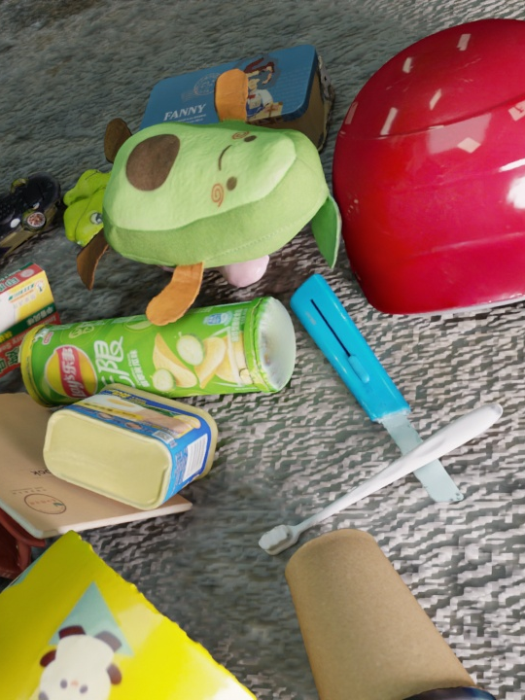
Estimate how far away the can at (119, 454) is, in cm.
63.9
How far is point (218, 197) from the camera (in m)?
0.648
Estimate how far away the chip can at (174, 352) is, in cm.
70.2
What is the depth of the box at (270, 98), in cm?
82.4
